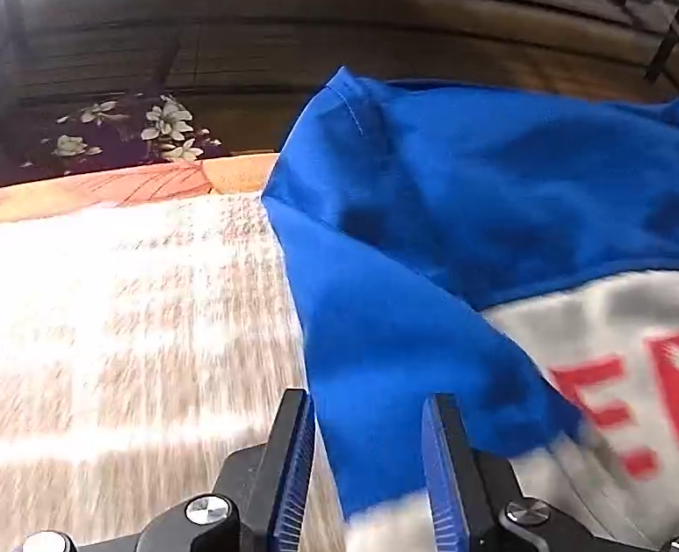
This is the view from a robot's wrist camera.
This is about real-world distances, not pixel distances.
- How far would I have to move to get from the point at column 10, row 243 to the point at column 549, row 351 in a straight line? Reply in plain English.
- roughly 0.241 metres
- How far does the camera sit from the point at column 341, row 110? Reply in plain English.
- I'd estimate 0.235 metres.
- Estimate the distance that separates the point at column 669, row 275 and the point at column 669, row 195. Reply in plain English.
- It's about 0.049 metres.
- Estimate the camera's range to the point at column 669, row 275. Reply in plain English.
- It's 0.223 metres away.
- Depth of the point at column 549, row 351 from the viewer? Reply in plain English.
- About 0.205 metres from the camera.
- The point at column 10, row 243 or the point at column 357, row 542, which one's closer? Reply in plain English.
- The point at column 357, row 542 is closer.
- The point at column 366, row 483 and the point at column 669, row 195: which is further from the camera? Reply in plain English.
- The point at column 669, row 195 is further.
